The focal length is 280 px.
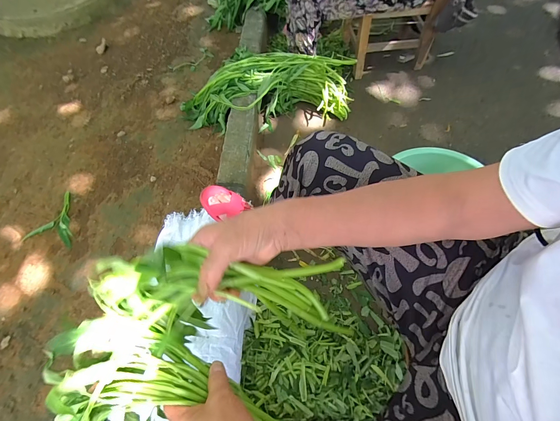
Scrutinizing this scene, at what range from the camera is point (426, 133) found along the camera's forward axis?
103.7 cm

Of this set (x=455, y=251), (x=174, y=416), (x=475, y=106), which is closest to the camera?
(x=174, y=416)

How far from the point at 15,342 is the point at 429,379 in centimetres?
97.4

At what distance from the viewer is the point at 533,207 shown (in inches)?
9.73

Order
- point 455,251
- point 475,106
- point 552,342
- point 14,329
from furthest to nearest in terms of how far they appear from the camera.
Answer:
point 475,106 → point 14,329 → point 455,251 → point 552,342

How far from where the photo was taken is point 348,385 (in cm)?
62.8

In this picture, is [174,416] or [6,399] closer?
[174,416]

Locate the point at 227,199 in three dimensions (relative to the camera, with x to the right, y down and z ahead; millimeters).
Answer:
(-138, -29, 742)

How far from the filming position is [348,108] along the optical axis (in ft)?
3.633

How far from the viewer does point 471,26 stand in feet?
4.081

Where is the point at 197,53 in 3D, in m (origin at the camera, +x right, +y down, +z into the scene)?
(-0.417, -0.795, 1.423)

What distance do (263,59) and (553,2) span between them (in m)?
1.449

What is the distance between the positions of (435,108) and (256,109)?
69.4 cm

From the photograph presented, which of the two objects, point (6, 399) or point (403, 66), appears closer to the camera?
point (6, 399)

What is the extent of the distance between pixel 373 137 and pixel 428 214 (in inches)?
31.55

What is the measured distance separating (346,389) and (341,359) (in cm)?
6.0

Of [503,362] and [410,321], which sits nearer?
[503,362]

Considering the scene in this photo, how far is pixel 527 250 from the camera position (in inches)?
12.89

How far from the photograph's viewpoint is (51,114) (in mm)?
1243

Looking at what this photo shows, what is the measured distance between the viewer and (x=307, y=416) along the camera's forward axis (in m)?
0.613

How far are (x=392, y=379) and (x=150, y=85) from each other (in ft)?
4.754

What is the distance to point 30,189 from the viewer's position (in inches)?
40.48

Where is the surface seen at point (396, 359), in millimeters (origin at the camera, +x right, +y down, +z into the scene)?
(278, 355, 668)
